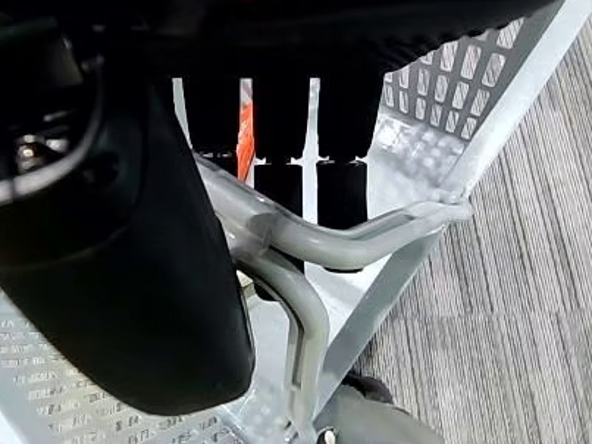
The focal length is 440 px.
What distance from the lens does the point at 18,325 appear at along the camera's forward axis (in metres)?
0.338

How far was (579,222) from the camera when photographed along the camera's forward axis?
24.66 inches

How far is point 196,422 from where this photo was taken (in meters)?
0.362

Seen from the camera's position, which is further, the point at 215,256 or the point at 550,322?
the point at 550,322

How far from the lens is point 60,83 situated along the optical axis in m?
0.052

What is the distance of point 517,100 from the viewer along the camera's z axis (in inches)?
9.39

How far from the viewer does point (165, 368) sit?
71mm

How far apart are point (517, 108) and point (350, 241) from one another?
0.167m

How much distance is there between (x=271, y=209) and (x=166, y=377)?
0.046 meters

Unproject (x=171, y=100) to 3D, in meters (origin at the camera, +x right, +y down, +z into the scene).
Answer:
(-0.018, -0.018, 0.062)

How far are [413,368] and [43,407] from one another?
0.436 meters

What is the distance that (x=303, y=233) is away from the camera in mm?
103

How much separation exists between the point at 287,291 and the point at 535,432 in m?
0.573

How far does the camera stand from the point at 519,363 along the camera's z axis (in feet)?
1.903

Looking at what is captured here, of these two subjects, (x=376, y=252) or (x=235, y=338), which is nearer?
(x=235, y=338)

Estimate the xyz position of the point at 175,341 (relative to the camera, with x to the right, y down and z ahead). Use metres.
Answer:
(-0.019, 0.019, 0.067)

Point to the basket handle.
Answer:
(331,241)

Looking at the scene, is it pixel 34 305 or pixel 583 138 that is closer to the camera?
pixel 34 305
